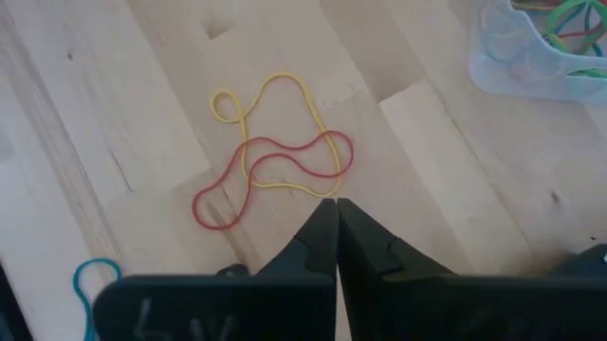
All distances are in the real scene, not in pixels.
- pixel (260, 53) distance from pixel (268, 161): 3.5 in
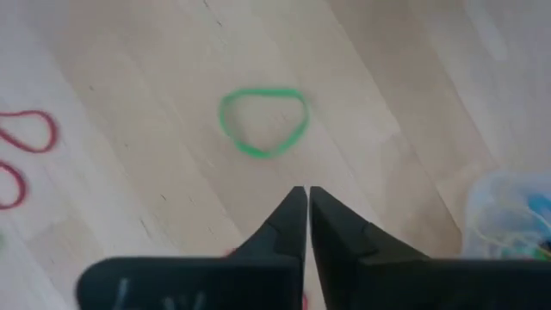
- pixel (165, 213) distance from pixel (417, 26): 8.8 in
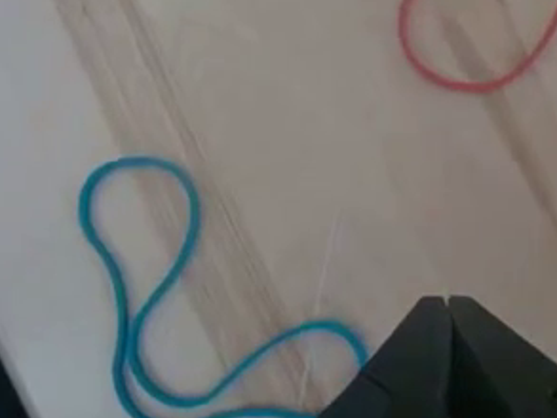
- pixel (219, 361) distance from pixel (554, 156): 4.5 in
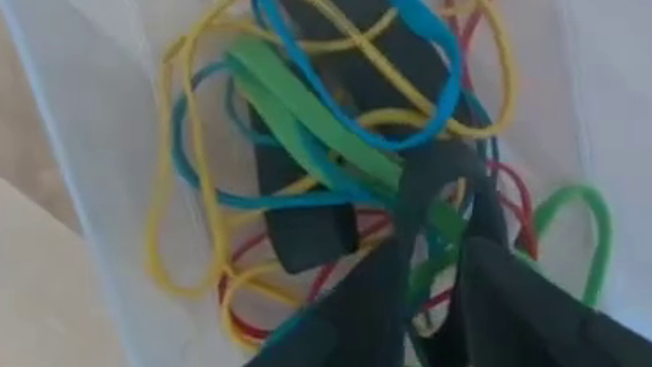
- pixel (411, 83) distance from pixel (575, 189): 2.9 in
